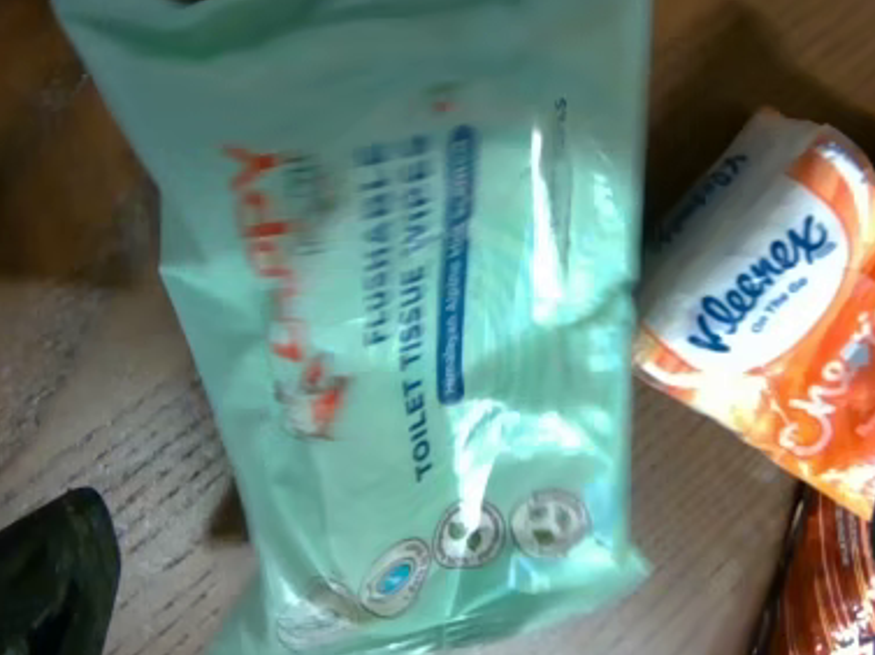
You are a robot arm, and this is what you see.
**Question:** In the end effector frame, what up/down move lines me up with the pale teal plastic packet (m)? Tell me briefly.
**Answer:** 0.048 metres up relative to the gripper axis.

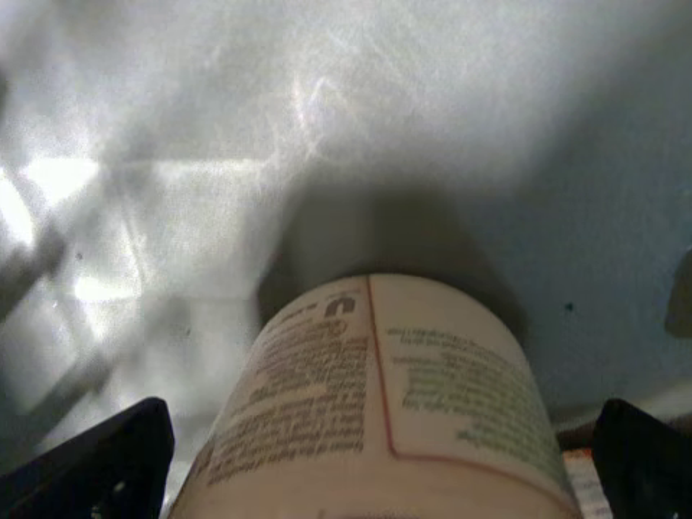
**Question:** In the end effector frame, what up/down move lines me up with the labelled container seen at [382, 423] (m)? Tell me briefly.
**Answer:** 0.024 metres up relative to the gripper axis.

